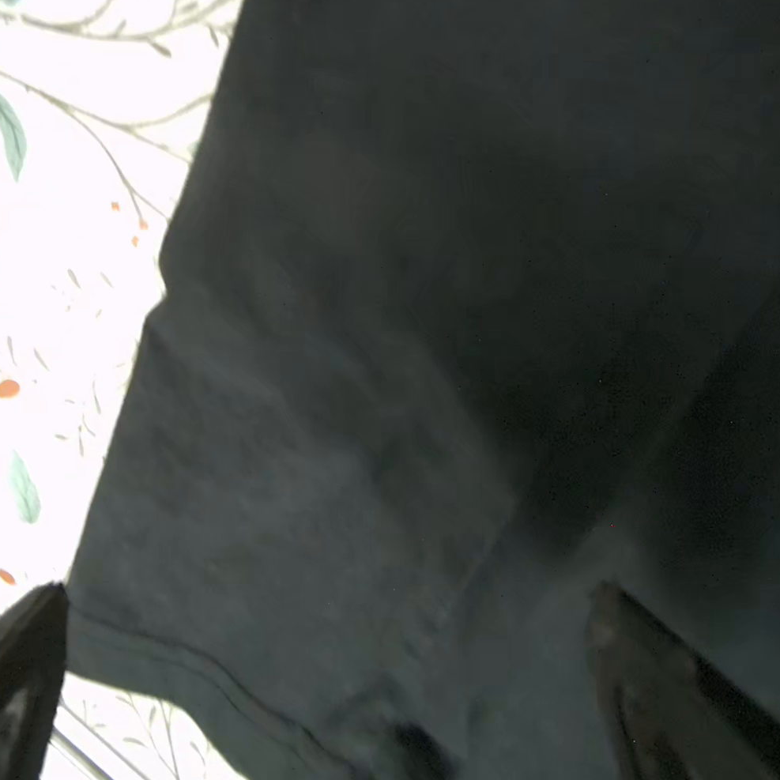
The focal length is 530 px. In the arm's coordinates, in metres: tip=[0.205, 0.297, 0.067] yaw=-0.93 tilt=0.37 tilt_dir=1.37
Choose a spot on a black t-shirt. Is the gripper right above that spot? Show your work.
Black t-shirt: at (637, 263)
Spot straight below the gripper: (370, 478)
Offset right in the image ≈ 0.058 m
Offset up in the image ≈ 0.055 m
Image right, in the arm's axes = (cos(yaw), sin(yaw)) = (cos(-0.93), sin(-0.93)) = (0.598, -0.802)
Image up, in the arm's axes = (-sin(yaw), cos(yaw)) = (0.802, 0.598)
Move = offset right * image right + offset up * image up = 0.058 * (0.598, -0.802) + 0.055 * (0.802, 0.598) = (0.079, -0.014) m
New position = tip + move = (0.205, 0.297) + (0.079, -0.014) = (0.284, 0.283) m
Length of the move = sqrt(0.079^2 + (-0.014)^2) = 0.080 m
Lined up (within 0.02 m)? 0.080 >= 0.02, so no
